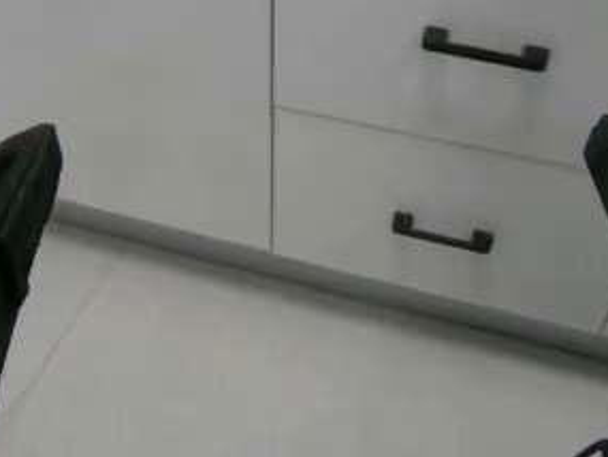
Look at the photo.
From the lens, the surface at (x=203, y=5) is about sixty-three centimetres away.
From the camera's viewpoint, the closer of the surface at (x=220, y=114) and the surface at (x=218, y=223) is the surface at (x=220, y=114).
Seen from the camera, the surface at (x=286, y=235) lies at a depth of eighty centimetres.
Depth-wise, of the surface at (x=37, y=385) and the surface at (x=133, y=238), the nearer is the surface at (x=37, y=385).
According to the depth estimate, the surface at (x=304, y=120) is sixty-eight centimetres from the camera.
